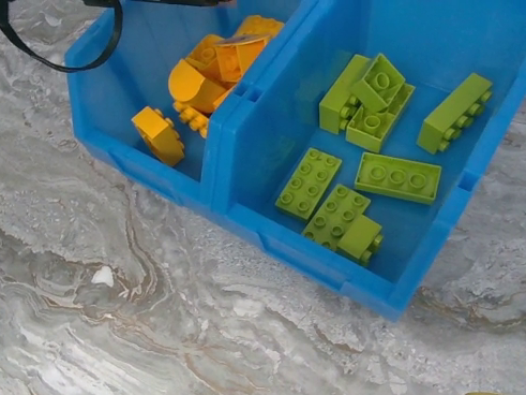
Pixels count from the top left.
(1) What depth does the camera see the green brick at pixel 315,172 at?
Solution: 35.9 centimetres
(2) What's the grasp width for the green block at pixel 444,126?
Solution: 2.8 centimetres
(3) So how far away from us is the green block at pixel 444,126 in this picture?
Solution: 33.1 centimetres
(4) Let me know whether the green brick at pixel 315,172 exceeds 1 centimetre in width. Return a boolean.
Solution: true
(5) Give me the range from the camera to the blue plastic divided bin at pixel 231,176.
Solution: 29.1 centimetres
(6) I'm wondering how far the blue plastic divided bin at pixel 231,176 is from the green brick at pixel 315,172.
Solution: 9.9 centimetres
